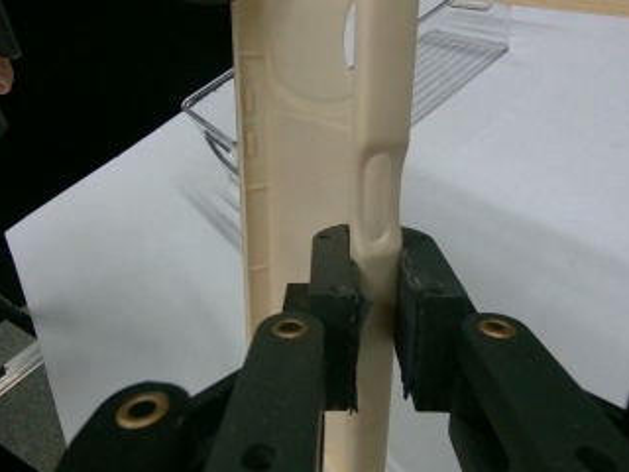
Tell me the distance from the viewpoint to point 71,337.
301 millimeters.

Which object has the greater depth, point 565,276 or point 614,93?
Point 614,93.

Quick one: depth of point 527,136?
281 millimeters.

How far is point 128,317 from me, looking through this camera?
295 millimeters.

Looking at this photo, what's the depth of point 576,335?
191 millimeters.

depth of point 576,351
187 millimeters.

